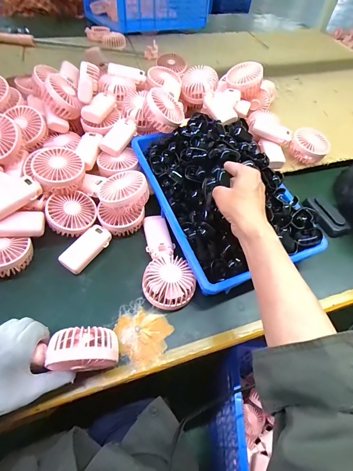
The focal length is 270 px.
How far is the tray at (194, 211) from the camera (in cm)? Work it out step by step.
Edge pixels: (179, 127), (249, 279)
True span ≈ 31.6 cm
Apparent span = √((249 − 179)² + (279 − 127)²) = 167 px
Depth = focal length × true span ÷ apparent span = 270 × 31.6 ÷ 167 = 51.1 cm
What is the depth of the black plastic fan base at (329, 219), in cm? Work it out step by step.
Edge pixels: (312, 197), (342, 235)
True span ≈ 10.5 cm
Apparent span = √((342 − 312)² + (235 − 197)²) = 48 px
Depth = focal length × true span ÷ apparent span = 270 × 10.5 ÷ 48 = 59.1 cm
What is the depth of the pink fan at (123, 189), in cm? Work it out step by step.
Edge pixels: (98, 191), (149, 191)
True span ≈ 9.1 cm
Apparent span = 149 − 98 = 51 px
Depth = focal length × true span ÷ apparent span = 270 × 9.1 ÷ 51 = 48.2 cm
